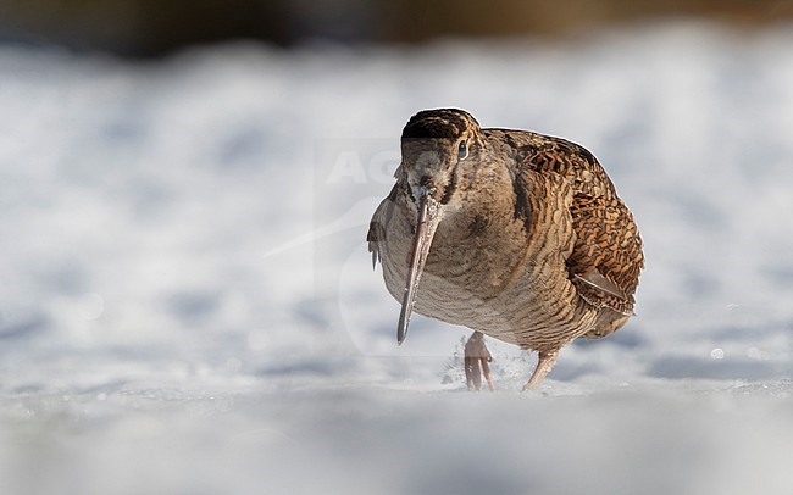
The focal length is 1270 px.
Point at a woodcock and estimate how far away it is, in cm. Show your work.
Location: (506, 235)
Edges: (397, 177), (633, 304)
Span in pixels = √((633 − 397)² + (304 − 177)²) = 268 px
Physical span ≈ 12.5 cm
Distance = focal length × physical span / span in pixels = 1270 × 12.5 / 268 = 59.2 cm
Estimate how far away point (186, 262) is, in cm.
73.4
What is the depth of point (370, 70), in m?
0.783
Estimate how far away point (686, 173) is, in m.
0.737
